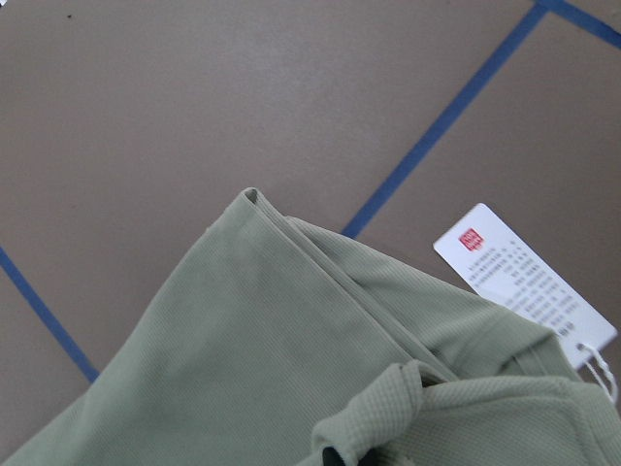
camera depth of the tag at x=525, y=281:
9.8 in.
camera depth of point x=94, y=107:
14.1 in.
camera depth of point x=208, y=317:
11.6 in.
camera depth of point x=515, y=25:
11.1 in.
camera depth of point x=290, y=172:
11.7 in.
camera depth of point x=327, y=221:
11.1 in.
